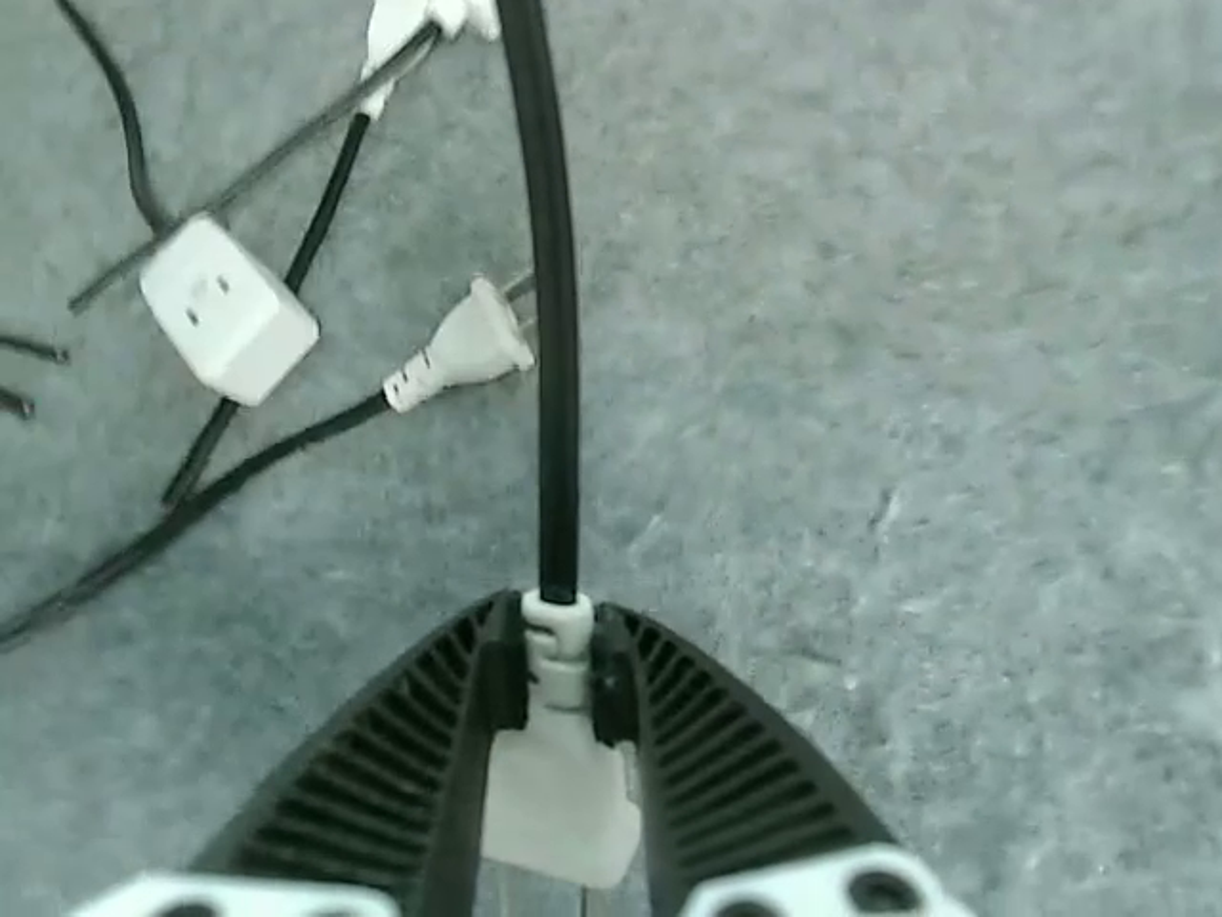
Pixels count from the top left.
If the photo were flipped upside down, which of the loose white plug at (x=464, y=344) or the white two-prong plug at (x=556, y=774) would end up nearer the bottom edge?
the loose white plug
Would a gripper entering from the right border of the photo reach the white outlet socket sooner than one entering from the left border?
no
Sorting the white two-prong plug at (x=556, y=774) and the white outlet socket by pixel row counted from the top, smallest first, which ends up first in the list: the white outlet socket or the white two-prong plug at (x=556, y=774)?
the white outlet socket
If you tore the picture into two strips with a vertical tear separating the white outlet socket from the loose white plug at (x=464, y=344), which strip would the loose white plug at (x=464, y=344) be on, the left or right strip?
right
Would the white two-prong plug at (x=556, y=774) need a longer hook than the white outlet socket to pull it in to the camera?
no
Flicking between left and right images of a stereo camera here, which would appear to jump less: the white outlet socket or the white two-prong plug at (x=556, y=774)?
the white outlet socket
